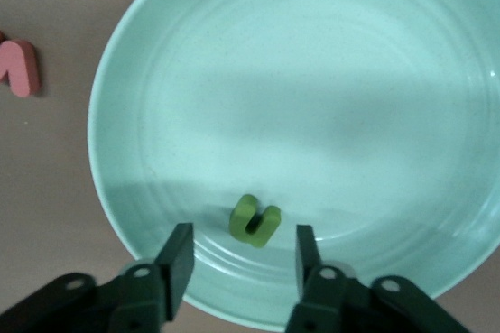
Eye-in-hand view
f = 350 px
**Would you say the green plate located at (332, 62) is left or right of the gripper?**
right

